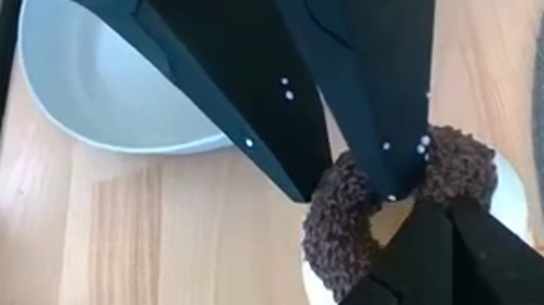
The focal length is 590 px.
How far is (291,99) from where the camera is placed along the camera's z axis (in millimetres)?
120

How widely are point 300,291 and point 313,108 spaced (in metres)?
0.102

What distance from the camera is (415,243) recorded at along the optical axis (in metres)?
0.082

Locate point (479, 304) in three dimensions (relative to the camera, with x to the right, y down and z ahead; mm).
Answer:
(27, 20, 75)

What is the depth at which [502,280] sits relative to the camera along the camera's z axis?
70 mm

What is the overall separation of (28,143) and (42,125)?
0.011 metres

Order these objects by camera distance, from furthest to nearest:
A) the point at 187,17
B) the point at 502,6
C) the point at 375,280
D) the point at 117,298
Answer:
the point at 117,298 > the point at 502,6 > the point at 187,17 > the point at 375,280

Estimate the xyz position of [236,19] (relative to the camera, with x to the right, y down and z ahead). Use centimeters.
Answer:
(-0.6, -2.5, 11.4)

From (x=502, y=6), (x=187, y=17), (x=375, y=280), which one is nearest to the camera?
(x=375, y=280)

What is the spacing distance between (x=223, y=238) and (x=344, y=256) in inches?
5.03

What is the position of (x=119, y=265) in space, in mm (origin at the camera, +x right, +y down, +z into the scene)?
(-57, 44, 249)

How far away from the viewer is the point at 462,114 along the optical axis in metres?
0.204

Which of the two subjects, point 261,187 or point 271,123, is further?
point 261,187

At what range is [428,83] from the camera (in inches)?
4.08

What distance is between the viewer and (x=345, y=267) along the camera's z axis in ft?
0.350

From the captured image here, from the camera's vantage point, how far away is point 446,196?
0.103m

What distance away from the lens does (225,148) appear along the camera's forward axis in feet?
0.814

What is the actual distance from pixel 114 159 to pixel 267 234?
0.088m

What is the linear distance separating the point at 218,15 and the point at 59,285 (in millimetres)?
183

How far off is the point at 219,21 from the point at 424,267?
0.061 meters

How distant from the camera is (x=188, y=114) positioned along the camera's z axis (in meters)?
0.258

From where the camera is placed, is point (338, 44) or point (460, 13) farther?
point (460, 13)

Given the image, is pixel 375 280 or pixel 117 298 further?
pixel 117 298
